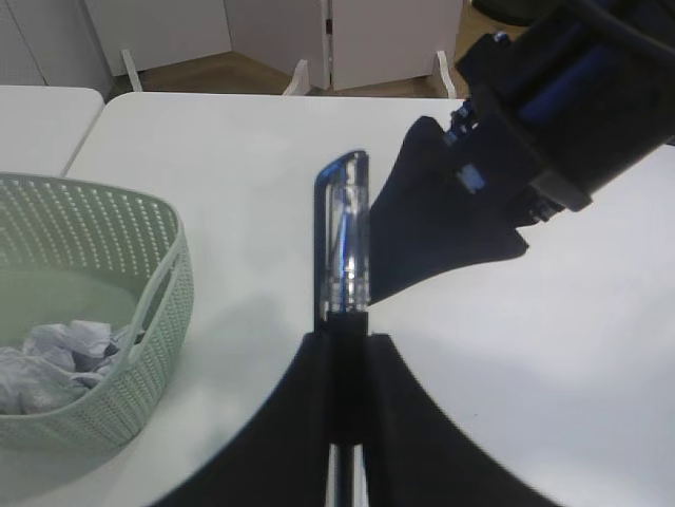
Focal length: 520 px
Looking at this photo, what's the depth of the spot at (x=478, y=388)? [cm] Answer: 34.6
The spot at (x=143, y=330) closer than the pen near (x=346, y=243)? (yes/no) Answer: no
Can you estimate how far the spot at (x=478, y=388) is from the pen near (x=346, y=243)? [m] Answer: 0.266
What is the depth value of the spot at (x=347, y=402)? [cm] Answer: 10.6
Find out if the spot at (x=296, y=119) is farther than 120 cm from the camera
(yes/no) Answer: no
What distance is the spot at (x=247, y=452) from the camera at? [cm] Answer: 7.3
